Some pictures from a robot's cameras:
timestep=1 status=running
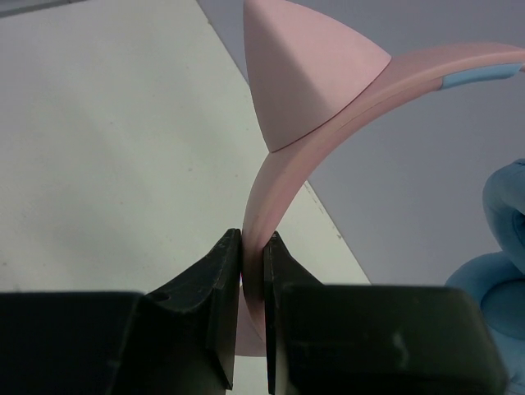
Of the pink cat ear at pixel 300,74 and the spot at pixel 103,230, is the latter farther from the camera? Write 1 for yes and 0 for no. 1
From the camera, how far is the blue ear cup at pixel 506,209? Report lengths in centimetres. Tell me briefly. Looks like 14.5 centimetres.
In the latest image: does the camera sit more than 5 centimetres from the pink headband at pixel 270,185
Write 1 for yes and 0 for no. 1
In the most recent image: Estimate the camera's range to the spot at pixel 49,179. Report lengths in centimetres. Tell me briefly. About 41.7 centimetres from the camera.
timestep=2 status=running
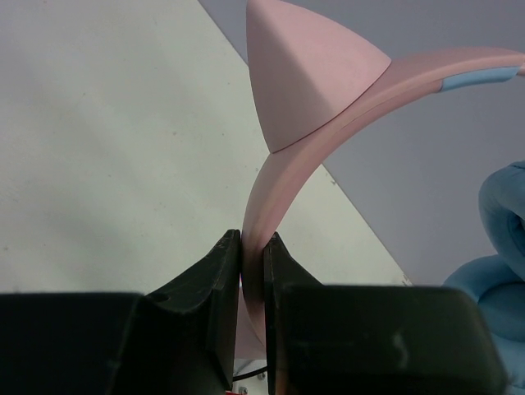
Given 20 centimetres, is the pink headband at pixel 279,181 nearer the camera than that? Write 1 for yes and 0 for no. 1
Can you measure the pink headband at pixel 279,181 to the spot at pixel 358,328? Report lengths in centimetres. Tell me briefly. About 9.0 centimetres apart.
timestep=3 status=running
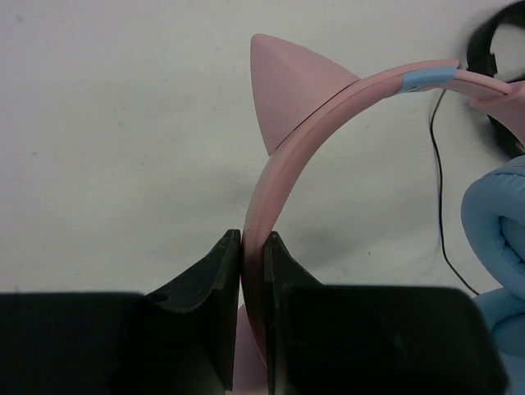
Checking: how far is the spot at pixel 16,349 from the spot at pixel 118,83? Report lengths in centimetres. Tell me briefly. It's about 34.3 centimetres.
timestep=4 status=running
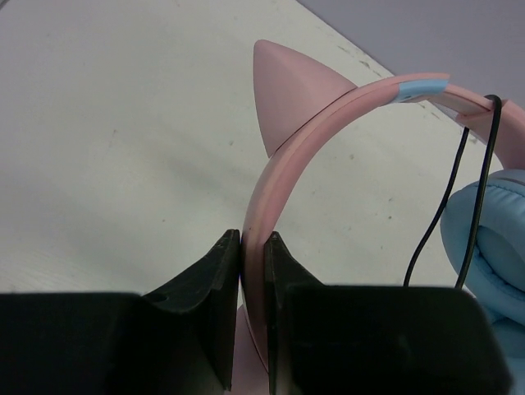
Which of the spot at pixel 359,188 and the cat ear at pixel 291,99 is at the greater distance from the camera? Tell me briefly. My answer is the spot at pixel 359,188.
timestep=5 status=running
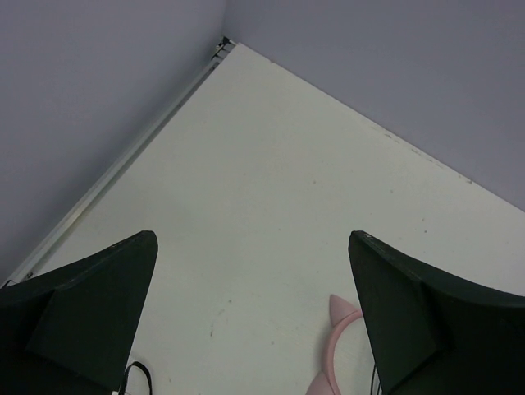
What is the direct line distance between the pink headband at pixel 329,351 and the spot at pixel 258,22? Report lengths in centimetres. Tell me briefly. About 66.2 centimetres, straight-line.
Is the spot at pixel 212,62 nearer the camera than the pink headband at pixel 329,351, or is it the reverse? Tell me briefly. That would be the pink headband at pixel 329,351.
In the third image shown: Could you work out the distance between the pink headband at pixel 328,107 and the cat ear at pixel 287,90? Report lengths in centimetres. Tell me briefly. About 1.9 centimetres apart.
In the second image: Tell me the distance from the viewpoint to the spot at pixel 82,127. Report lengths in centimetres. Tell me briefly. Somewhere near 45.6 centimetres.
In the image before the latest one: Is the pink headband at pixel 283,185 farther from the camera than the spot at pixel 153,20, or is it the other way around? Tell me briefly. Probably the spot at pixel 153,20.
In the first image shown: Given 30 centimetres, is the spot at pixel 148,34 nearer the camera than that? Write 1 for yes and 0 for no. 0
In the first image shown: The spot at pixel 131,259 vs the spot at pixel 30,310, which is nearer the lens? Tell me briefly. The spot at pixel 30,310 is closest.
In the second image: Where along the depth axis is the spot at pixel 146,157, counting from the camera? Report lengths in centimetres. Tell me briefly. Somewhere near 51.0 centimetres.
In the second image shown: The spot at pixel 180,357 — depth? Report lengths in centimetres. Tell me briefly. I'd estimate 5.7 centimetres.
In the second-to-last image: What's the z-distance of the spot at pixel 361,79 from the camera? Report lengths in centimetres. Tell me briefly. I'd estimate 48.8 centimetres.
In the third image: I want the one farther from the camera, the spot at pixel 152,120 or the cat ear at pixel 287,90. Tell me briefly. The spot at pixel 152,120 is more distant.
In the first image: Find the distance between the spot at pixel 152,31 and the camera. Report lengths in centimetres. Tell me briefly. It's about 55.9 centimetres away.
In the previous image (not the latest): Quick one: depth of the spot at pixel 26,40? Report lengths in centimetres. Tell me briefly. 37.3 centimetres, roughly.
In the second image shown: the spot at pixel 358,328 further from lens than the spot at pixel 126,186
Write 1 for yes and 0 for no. 0
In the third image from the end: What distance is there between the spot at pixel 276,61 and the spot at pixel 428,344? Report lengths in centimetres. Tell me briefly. Roughly 12.4 centimetres in a straight line.
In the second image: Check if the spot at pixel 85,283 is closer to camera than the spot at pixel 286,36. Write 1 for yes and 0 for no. 0
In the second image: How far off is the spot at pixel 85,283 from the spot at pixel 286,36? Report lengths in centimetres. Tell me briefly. Close to 44.0 centimetres.
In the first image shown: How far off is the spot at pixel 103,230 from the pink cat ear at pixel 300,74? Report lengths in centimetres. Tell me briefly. Just about 42.6 centimetres.
